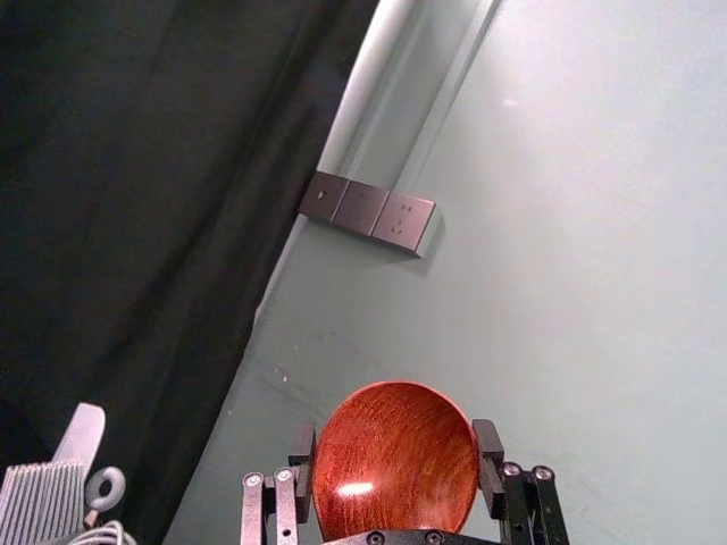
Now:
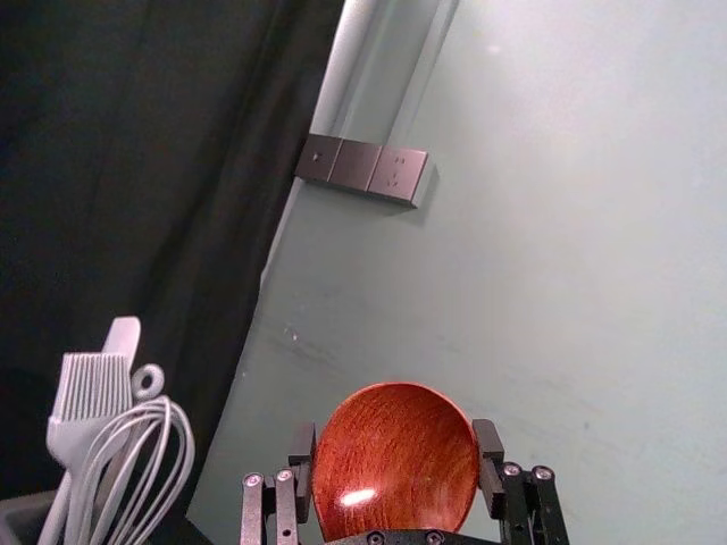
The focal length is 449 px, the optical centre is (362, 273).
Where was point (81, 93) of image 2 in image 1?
[86, 119]
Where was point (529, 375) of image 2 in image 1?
[527, 446]
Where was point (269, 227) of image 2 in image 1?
[268, 262]
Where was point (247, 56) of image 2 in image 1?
[259, 90]
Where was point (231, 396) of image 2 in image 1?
[214, 434]
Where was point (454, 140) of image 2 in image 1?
[464, 191]
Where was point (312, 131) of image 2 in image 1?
[320, 168]
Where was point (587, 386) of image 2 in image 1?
[588, 465]
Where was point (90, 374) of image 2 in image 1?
[36, 491]
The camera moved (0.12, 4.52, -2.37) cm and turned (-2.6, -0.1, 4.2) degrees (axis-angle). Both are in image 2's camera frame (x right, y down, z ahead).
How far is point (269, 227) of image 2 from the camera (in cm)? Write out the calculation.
Same point in image 1: (268, 262)
Lens distortion: small
Without the rotation = (268, 262) rotated by (2.6, 0.1, -4.2) degrees = (267, 249)
Shift in y = 249 - 227 = 22 px
Pixels from centre = 249 - 273 = -24 px
Depth = (focal length * move down - pixels from centre * move ahead) / shift = (449 * 4.52 - (-24) * (-2.37)) / 22 = (2029.48 - 56.88) / 22 = 1972.6 / 22 = 89.7 cm
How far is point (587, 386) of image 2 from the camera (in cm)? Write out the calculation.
Same point in image 1: (588, 465)
Lens distortion: small
Without the rotation = (588, 465) rotated by (2.6, 0.1, -4.2) degrees = (598, 425)
Shift in y = 425 - 386 = 39 px
Pixels from centre = 425 - 273 = 152 px
Depth = (focal length * move down - pixels from centre * move ahead) / shift = (449 * 4.52 - 152 * (-2.37)) / 39 = (2029.48 - (-360.24)) / 39 = 2389.72 / 39 = 61.3 cm
